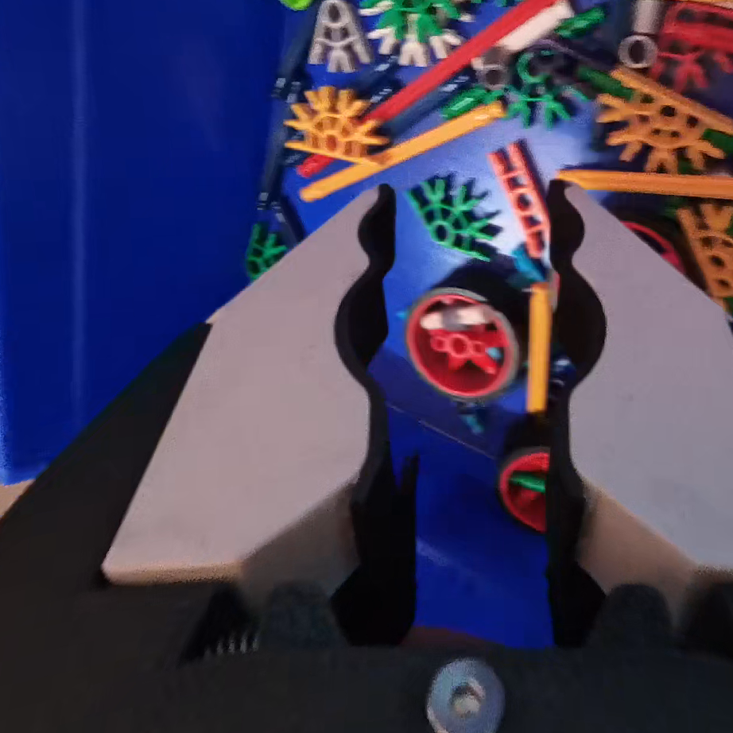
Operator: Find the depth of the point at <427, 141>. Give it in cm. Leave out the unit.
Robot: 20.3
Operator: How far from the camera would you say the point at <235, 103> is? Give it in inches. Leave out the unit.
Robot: 8.7
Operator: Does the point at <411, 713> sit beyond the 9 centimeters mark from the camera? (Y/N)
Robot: N
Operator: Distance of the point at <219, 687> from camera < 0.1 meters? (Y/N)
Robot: Y
